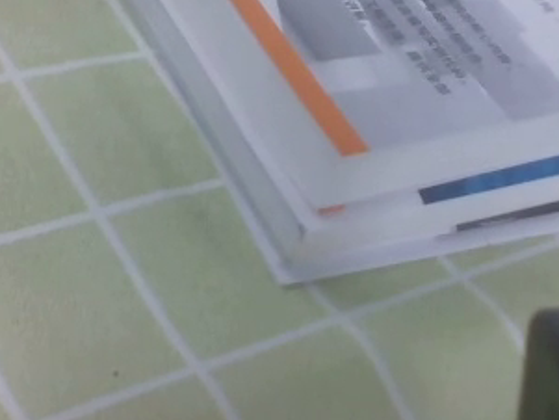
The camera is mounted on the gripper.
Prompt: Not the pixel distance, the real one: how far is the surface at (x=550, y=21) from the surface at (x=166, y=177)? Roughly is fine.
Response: 5 inches

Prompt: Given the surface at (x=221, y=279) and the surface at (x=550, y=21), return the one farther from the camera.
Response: the surface at (x=550, y=21)

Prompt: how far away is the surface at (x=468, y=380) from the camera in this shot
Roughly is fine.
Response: 10 inches

